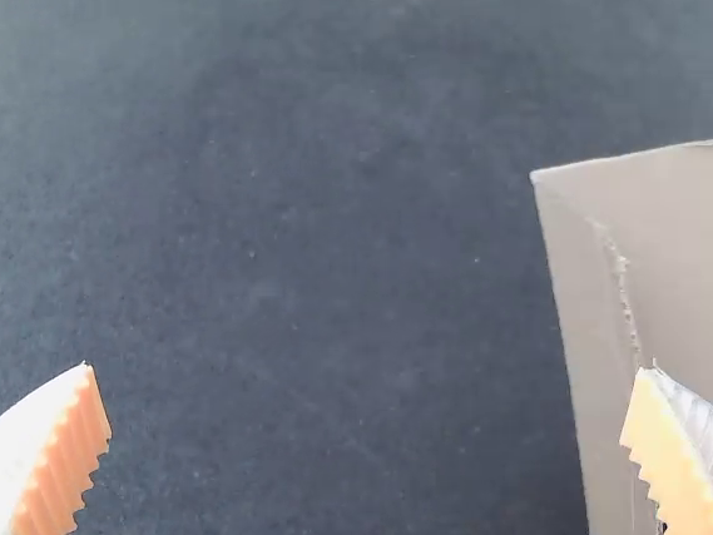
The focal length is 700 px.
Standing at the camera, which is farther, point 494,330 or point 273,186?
point 273,186

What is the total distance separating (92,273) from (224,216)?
0.08 m

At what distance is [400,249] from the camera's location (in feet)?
1.21

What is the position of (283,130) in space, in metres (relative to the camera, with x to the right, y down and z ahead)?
(-0.044, -0.082, 0.410)

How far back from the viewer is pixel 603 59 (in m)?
0.49

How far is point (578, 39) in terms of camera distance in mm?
503

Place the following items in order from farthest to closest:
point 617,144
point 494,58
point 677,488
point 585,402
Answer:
point 494,58
point 617,144
point 585,402
point 677,488

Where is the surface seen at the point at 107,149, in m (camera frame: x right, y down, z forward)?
(-0.152, -0.072, 0.391)

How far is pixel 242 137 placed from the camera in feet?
1.33

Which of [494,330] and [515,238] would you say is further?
[515,238]

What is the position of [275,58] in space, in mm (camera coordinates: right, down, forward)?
(-56, -142, 450)

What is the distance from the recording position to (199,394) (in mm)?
311

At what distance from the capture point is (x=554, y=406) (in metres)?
0.32

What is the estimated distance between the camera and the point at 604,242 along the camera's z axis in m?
0.20

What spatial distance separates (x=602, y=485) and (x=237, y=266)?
0.22 m

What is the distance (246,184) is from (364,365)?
0.416 ft

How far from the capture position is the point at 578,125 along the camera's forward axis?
1.445 ft

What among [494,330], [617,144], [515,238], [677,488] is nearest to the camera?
[677,488]

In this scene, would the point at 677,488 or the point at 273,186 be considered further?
the point at 273,186

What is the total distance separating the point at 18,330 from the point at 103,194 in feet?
0.32

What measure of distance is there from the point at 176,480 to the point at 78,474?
0.603ft

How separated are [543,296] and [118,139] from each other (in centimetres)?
26.6

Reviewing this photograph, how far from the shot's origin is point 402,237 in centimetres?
37.3
